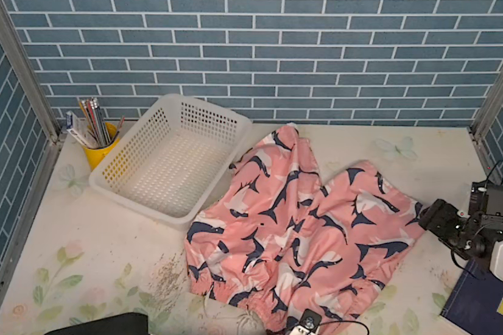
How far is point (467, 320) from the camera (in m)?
0.891
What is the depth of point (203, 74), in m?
1.136
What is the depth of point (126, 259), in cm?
97.5
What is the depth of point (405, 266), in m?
0.972
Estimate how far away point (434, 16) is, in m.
1.004
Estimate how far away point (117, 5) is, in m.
0.989
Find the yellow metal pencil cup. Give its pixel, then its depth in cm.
(94, 155), 106.4 cm
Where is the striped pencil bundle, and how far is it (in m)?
(101, 134), 1.069 m
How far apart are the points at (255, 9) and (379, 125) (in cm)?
49.9
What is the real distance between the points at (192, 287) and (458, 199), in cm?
67.0
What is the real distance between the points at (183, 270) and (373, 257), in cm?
40.4
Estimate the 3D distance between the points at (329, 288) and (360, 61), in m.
0.552
